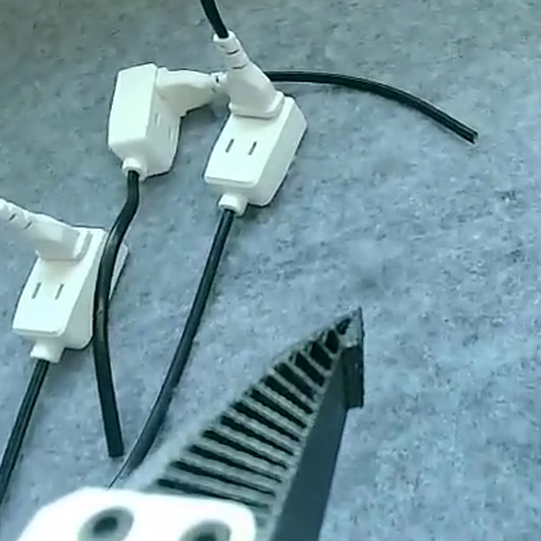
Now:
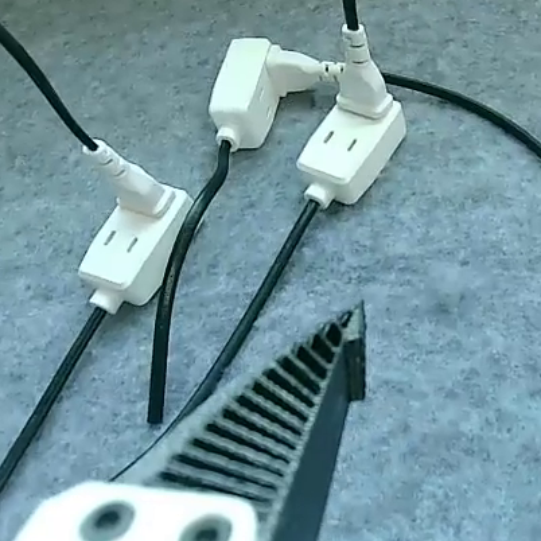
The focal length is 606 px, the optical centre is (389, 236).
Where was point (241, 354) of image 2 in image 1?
[187, 372]
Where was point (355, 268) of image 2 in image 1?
[281, 265]
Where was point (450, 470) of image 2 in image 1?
[400, 431]
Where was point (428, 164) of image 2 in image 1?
[333, 151]
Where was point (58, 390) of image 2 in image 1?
[17, 449]
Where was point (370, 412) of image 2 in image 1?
hidden
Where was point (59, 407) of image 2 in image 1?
[22, 464]
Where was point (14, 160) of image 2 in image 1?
out of view
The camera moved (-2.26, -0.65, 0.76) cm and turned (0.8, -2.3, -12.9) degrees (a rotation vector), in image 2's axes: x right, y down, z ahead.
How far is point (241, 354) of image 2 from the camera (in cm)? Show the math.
Match in image 1: (187, 372)
Lens distortion: small
With the camera's turn undone = (187, 372) rotated by (-0.8, 2.3, 12.9) degrees = (187, 334)
Disparity in x = 187 - 241 = -54 px
Pixels from centre = 187 - 389 = -202 px
Depth = (focal length * move right - pixels from centre * move ahead) / disparity = (606 * (-2.26) - (-202) * 0.76) / (-54) = (-1369.56 - (-153.52)) / (-54) = -1216.04 / (-54) = 22.5 cm
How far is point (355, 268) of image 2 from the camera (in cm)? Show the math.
Match in image 1: (281, 265)
Lens distortion: small
With the camera's turn undone = (281, 265) rotated by (-0.8, 2.3, 12.9) degrees = (301, 251)
Disparity in x = 301 - 355 = -54 px
Pixels from centre = 301 - 389 = -88 px
Depth = (focal length * move right - pixels from centre * move ahead) / disparity = (606 * (-2.26) - (-88) * 0.76) / (-54) = (-1369.56 - (-66.88)) / (-54) = -1302.68 / (-54) = 24.1 cm
